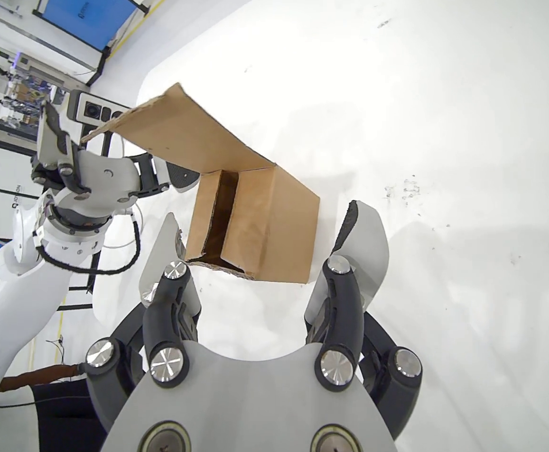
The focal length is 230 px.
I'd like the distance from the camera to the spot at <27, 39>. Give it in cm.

214.1 centimetres.

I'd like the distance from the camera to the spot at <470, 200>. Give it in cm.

15.1 centimetres.

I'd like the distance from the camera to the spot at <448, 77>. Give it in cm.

16.5 centimetres.

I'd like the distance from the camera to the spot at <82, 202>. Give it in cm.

19.7 centimetres.

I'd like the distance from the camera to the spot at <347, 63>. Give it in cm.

21.5 centimetres.

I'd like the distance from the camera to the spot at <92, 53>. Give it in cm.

261.8 centimetres.

